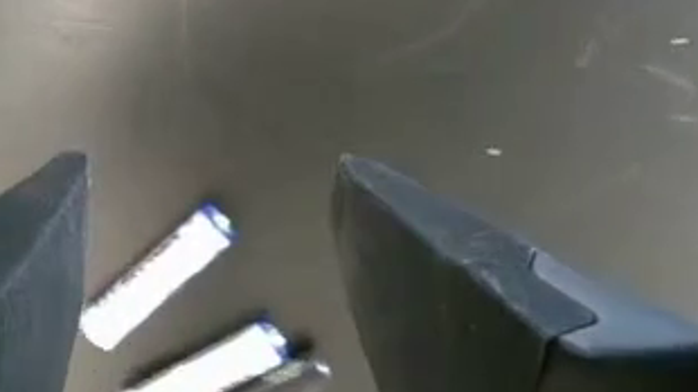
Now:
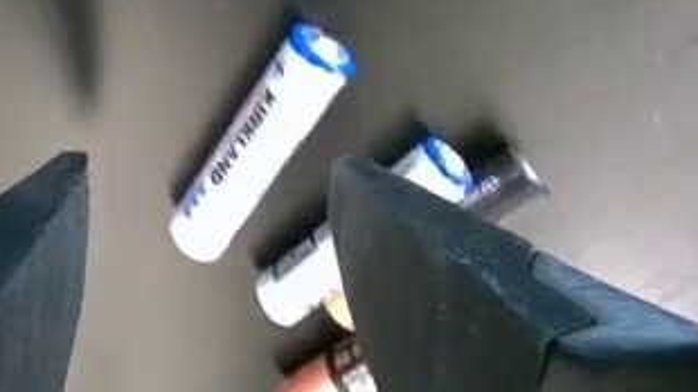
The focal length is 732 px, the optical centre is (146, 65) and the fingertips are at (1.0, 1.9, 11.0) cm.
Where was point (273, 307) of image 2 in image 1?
out of view
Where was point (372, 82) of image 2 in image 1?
[244, 258]
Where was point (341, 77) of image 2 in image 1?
[226, 241]
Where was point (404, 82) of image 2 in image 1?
[263, 274]
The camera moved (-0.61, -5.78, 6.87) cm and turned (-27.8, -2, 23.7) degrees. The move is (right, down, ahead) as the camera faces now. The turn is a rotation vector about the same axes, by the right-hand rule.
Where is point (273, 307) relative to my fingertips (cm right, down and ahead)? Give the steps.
Match in image 1: out of view, so can't triangulate
Depth ≈ 14.1 cm
Right of the camera = (x - centre x) · depth / focal length = (273 - 146) · 14.1 / 732 = 2.4 cm
Down from the camera = (y - centre y) · depth / focal length = (307 - 65) · 14.1 / 732 = 4.7 cm
Offset = (right, down, depth) - fingertips = (2.4, 4.7, 14.1) - (1.0, 1.9, 11.0) = (1.4, 2.8, 3.1) cm
Would the fingertips close on that exact spot? no
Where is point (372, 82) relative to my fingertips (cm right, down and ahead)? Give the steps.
Match in image 1: (244, 258)
Lens distortion: small
With the camera's turn undone = (244, 258) rotated by (27.8, 2, -23.7) degrees = (266, -157)
Parallax in y = -157 - 82 = -239 px
Pixels from centre = -157 - 65 = -222 px
Depth = (focal length · move down - pixels from centre · move ahead) / parallax = (732 · (-5.78) - (-222) · 6.87) / (-239) = (-4230.96 - (-1525.14)) / (-239) = -2705.82 / (-239) = 11.3 cm
Right of the camera = (x - centre x) · depth / focal length = (372 - 146) · 11.3 / 732 = 3.5 cm
Down from the camera = (y - centre y) · depth / focal length = (82 - 65) · 11.3 / 732 = 0.3 cm
Offset = (right, down, depth) - fingertips = (3.5, 0.3, 11.3) - (1.0, 1.9, 11.0) = (2.5, -1.6, 0.3) cm
Would the fingertips close on that exact spot? maybe
